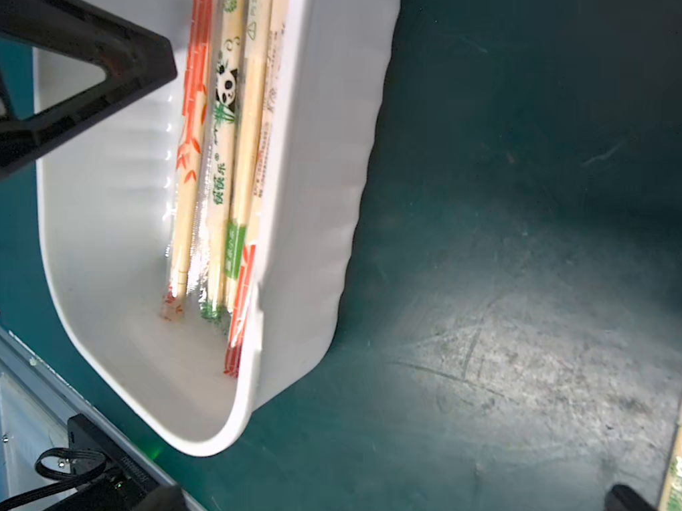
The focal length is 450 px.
Of the spot at pixel (x=194, y=83) and the spot at pixel (x=452, y=17), the one sitting further away is the spot at pixel (x=194, y=83).
Of the spot at pixel (x=334, y=207) and the spot at pixel (x=99, y=243), the one sitting further away is the spot at pixel (x=99, y=243).
Of the spot at pixel (x=57, y=367) and the spot at pixel (x=354, y=227), the one sitting further away is the spot at pixel (x=57, y=367).
The spot at pixel (x=57, y=367) and the spot at pixel (x=194, y=83) are 31.8 cm apart.
The distance from the spot at pixel (x=452, y=17) to the spot at pixel (x=334, y=207) is 7.5 cm.
